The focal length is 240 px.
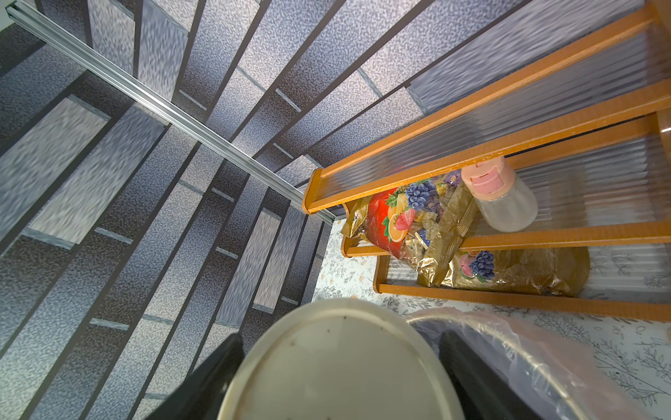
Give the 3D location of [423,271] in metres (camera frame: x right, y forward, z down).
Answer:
(0.134, 0.371, 0.088)

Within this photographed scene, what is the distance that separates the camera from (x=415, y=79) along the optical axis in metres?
0.446

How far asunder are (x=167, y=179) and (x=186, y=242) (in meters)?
0.174

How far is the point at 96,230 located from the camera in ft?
1.797

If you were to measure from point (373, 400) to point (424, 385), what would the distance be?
1.6cm

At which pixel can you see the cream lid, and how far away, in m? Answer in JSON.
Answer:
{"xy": [337, 364], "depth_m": 0.076}

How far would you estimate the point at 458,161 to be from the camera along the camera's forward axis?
0.283 m

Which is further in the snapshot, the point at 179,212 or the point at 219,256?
the point at 219,256

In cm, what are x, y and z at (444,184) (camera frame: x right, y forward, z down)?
(18.0, 39.8, -4.2)

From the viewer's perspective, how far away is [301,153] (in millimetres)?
715

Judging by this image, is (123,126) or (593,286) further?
(123,126)

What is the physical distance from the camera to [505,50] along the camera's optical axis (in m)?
0.374

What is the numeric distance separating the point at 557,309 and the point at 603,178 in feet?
0.634

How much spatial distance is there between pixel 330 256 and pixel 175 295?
0.480m

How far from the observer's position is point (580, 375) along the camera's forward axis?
6.52 inches

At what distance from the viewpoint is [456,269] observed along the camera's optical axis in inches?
18.81

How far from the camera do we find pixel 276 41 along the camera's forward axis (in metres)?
0.450

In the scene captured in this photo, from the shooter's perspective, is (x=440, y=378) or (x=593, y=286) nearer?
(x=440, y=378)
